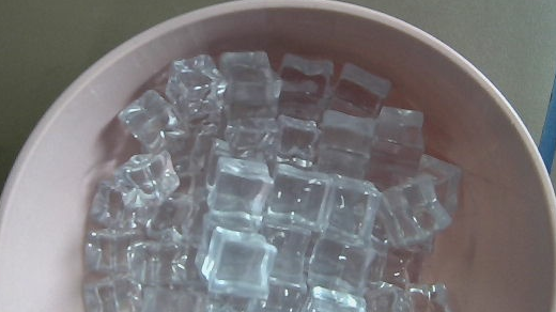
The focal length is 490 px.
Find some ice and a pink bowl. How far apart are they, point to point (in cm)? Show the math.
Ice: at (112, 296), depth ≈ 21.7 cm
Pink bowl: at (497, 259), depth ≈ 20.8 cm
Difference in the image plane ≈ 16.7 cm
Depth difference = 21.7 − 20.8 = 0.9 cm
Total distance = √(difference in the image plane² + depth difference²) = √(16.7² + 0.9²) = 16.7 cm
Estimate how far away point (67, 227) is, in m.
0.207
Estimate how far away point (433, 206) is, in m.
0.215
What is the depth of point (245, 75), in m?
0.212
